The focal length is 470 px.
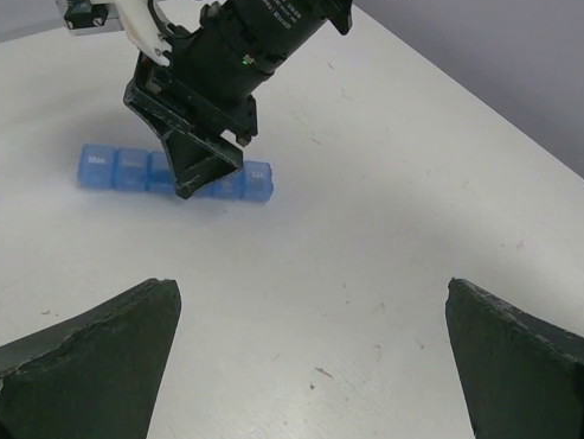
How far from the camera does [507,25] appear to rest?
0.654 meters

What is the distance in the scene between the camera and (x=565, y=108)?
0.652 meters

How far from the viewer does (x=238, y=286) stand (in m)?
0.399

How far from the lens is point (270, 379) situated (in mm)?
359

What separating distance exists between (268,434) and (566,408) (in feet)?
0.966

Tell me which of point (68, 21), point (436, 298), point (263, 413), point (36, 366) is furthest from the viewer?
point (436, 298)

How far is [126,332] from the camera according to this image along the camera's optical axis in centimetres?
11.2

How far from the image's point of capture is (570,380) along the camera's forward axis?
7.4cm

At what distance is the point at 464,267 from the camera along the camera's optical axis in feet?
1.569

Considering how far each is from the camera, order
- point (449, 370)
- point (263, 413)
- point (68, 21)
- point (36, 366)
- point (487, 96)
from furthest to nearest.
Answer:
point (487, 96) → point (449, 370) → point (263, 413) → point (68, 21) → point (36, 366)

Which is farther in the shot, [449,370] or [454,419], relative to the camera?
[449,370]

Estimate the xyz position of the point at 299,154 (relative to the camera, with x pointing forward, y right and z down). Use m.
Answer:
(0.512, 0.008, -0.070)

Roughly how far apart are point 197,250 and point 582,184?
0.534 m

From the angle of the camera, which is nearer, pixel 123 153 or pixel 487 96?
pixel 123 153

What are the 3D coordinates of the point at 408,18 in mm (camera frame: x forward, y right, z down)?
(743, 186, -321)

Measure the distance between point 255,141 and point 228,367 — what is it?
0.813ft

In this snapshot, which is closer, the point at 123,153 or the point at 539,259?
the point at 123,153

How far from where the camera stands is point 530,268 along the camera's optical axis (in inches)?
19.77

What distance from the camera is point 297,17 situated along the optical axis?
0.998 ft

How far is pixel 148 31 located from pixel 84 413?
29.3cm

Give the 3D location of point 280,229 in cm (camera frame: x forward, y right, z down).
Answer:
(44.6, -1.1, 1.0)

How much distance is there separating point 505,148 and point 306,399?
17.78 inches

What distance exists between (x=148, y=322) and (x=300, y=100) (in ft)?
1.560
